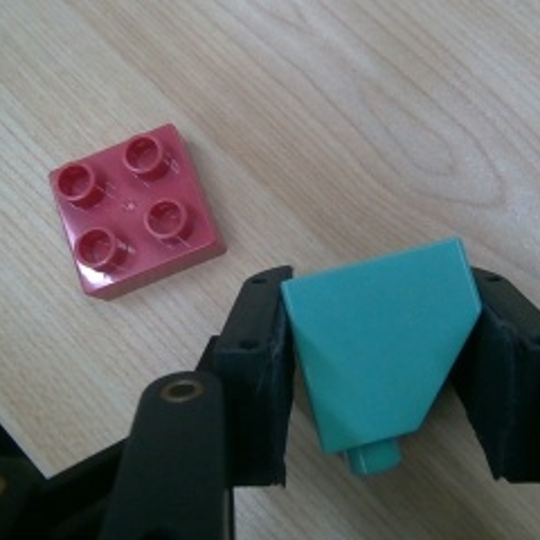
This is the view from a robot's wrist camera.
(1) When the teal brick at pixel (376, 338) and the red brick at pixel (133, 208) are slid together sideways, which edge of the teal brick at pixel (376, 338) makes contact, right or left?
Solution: Left
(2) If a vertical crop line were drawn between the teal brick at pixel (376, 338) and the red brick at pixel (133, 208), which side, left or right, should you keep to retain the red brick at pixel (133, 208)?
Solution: Left
